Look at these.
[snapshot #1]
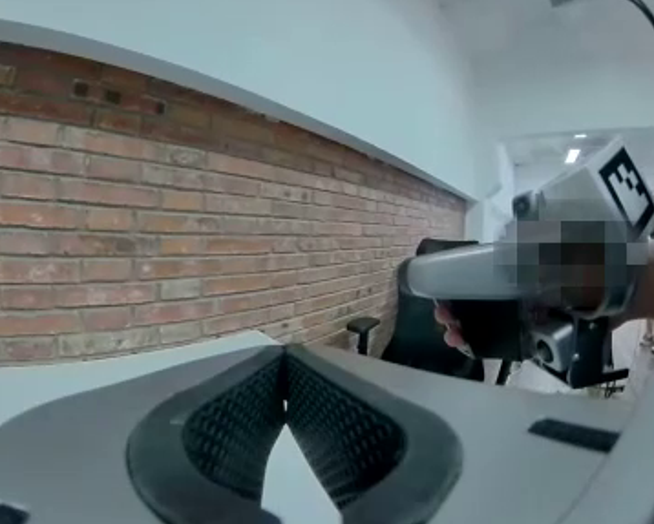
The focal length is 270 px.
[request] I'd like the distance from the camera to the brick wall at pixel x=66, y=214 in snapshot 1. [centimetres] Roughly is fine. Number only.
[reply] 41
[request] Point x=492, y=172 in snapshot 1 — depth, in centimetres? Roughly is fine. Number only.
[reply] 263
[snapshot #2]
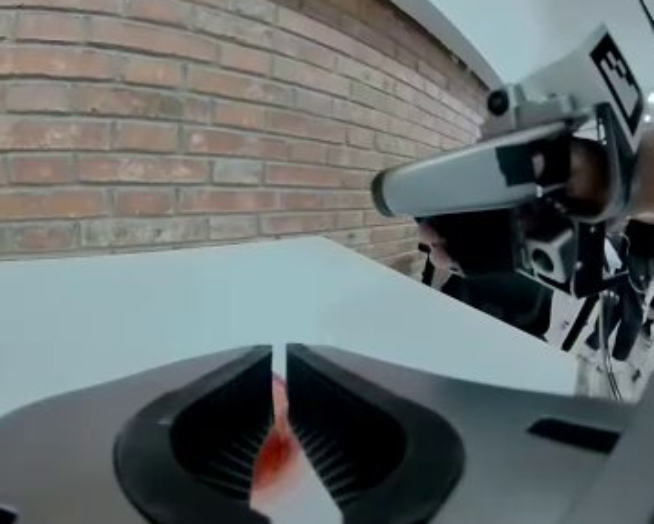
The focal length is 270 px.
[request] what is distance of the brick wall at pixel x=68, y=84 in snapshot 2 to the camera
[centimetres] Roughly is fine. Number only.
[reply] 25
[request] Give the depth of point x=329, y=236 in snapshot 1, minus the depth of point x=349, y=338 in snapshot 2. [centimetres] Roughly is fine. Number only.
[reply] 73
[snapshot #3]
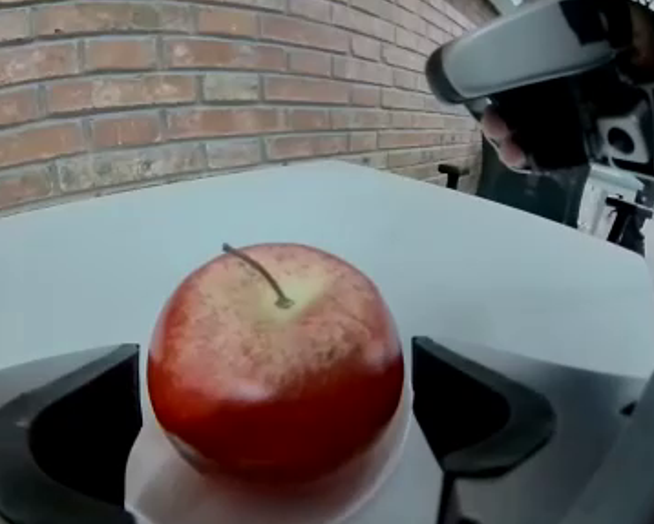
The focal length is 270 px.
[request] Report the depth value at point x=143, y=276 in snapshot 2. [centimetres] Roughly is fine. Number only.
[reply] 37
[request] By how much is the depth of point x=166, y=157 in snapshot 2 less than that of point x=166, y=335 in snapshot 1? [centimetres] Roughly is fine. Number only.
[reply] 22
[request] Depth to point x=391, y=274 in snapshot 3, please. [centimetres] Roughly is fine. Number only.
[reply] 22
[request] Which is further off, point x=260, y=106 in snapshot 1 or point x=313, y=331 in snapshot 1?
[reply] point x=313, y=331 in snapshot 1
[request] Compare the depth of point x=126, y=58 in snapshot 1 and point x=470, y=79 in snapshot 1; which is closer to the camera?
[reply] point x=126, y=58 in snapshot 1
